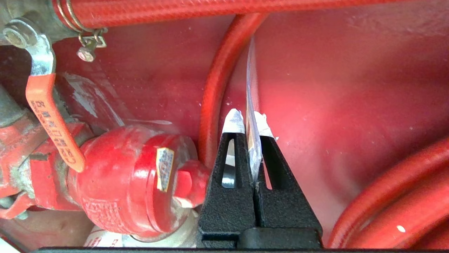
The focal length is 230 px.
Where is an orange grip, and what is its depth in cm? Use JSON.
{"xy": [41, 83], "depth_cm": 13.5}
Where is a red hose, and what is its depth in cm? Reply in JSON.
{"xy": [421, 164], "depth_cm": 17.3}
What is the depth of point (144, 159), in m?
0.184
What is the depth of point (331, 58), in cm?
19.7
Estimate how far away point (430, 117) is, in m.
0.201
